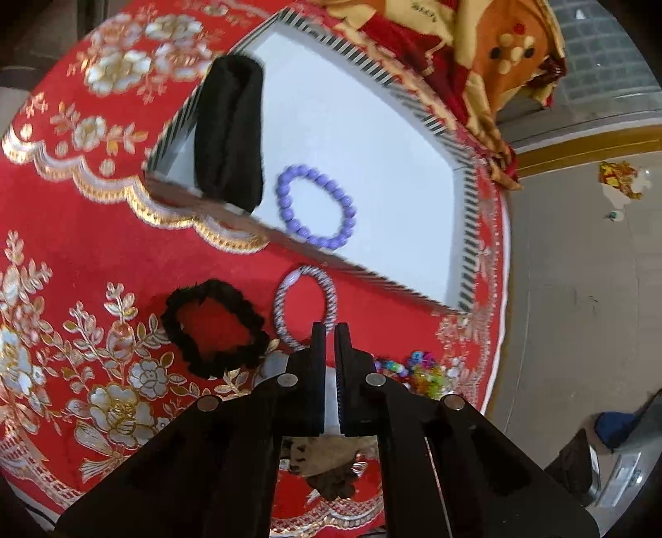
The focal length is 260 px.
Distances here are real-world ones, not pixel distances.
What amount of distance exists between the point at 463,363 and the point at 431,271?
0.541ft

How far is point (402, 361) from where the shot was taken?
24.7cm

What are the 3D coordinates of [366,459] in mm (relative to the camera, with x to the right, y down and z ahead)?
(42, 201, 215)

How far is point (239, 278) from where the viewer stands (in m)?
0.163

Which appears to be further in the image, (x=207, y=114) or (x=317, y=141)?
(x=317, y=141)

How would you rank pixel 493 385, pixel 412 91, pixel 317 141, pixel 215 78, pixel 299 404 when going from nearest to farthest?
pixel 299 404 < pixel 215 78 < pixel 317 141 < pixel 412 91 < pixel 493 385

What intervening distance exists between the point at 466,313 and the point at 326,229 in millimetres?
193

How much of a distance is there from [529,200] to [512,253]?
393 mm

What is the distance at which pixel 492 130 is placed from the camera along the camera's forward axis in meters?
0.398

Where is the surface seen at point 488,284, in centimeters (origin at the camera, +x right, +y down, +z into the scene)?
(28.7, 2.4, 38.9)

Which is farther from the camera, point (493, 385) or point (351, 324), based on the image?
point (493, 385)

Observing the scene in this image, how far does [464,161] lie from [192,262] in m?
0.368

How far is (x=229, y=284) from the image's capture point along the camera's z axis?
15.8 cm

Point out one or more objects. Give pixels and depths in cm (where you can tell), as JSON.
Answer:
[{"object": "silver bangle", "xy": [304, 306]}, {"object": "purple bracelet", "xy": [317, 207]}, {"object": "striped tray", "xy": [468, 232], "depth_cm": 30.0}]

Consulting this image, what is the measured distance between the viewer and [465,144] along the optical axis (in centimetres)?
39.6

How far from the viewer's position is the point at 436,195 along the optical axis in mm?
301

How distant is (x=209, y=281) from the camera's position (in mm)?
140

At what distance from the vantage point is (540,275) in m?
0.587
